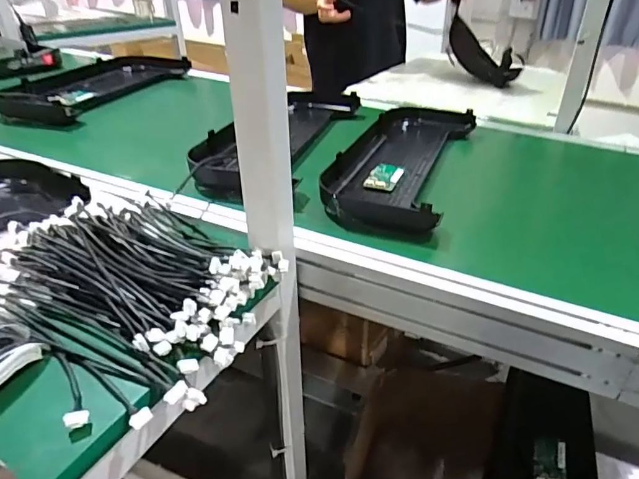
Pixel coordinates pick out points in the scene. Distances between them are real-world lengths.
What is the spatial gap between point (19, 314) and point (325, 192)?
35.6 centimetres

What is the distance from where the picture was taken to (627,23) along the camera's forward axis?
7.291 ft

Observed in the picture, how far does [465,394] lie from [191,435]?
2.431 feet

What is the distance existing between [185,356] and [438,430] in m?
0.848

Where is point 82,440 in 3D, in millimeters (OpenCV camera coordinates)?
(-172, 151, 370)

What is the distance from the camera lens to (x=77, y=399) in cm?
40.0

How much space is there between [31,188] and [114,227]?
17.9cm

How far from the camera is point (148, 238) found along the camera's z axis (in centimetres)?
58.0

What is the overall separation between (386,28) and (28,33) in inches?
48.47

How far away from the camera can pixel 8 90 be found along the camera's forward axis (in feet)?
3.459

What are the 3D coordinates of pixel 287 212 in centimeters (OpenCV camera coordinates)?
(-3.2, -3.0, 54.2)

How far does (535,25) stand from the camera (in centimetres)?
242.8

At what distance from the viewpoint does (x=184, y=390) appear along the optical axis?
1.256 ft

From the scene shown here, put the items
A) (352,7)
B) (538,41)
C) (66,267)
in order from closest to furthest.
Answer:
(66,267), (352,7), (538,41)

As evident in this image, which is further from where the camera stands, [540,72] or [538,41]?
[538,41]

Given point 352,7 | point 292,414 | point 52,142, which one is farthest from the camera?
point 352,7

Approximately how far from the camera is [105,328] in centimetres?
46.9

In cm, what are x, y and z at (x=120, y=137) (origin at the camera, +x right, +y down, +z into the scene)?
(-39.7, -20.9, 103.3)

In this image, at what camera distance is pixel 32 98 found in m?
1.086

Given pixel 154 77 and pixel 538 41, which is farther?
pixel 538 41

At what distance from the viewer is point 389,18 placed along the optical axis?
141.4 cm

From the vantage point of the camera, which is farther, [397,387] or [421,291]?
[397,387]

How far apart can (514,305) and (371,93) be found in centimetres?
84.7
